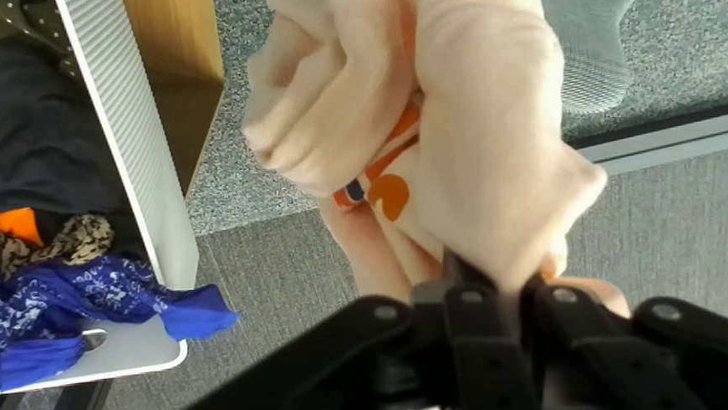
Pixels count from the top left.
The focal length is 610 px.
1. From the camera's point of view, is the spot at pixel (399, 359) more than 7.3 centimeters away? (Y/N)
Y
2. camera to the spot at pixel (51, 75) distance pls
52.5 centimeters
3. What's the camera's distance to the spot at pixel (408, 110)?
18.1 centimeters
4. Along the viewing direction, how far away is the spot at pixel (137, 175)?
51.3 centimeters
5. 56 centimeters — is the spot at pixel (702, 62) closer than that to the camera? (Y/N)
N
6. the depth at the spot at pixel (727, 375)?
10.8 centimeters
